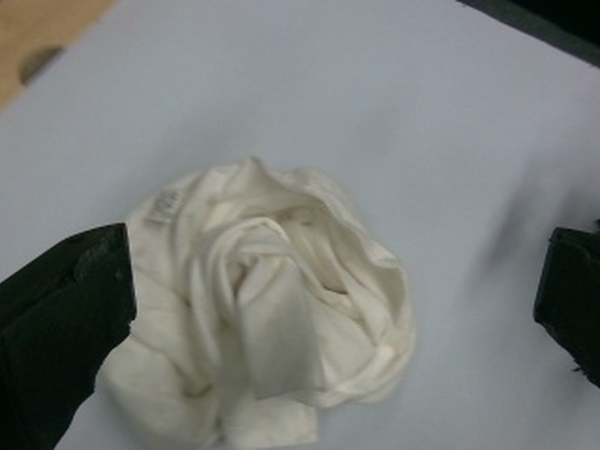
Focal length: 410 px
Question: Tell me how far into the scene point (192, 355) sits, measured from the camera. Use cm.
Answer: Roughly 21.5 cm.

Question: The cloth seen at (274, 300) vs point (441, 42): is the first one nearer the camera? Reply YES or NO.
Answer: YES.

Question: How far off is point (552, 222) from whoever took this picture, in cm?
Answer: Roughly 30.5 cm.

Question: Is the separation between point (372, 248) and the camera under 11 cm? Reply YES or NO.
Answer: NO.

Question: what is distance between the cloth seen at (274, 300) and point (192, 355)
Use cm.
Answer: Roughly 6.3 cm.

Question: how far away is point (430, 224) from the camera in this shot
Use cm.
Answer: Roughly 29.2 cm.

